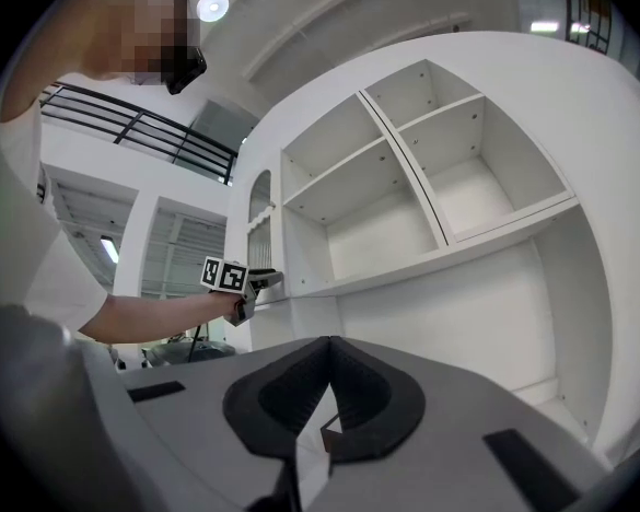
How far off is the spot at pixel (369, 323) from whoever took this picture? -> The depth is 0.545 m.
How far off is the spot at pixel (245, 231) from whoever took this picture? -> The depth is 0.712 m.
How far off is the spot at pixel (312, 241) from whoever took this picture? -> The depth is 0.625 m.
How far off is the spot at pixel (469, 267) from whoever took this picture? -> The depth is 0.372 m.
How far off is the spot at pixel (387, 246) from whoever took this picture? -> The depth is 0.544 m.
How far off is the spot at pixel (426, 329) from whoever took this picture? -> The depth is 0.423 m.
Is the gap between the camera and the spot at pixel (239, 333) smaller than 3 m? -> yes
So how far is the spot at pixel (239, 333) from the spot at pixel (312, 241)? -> That's roughly 0.993 m.
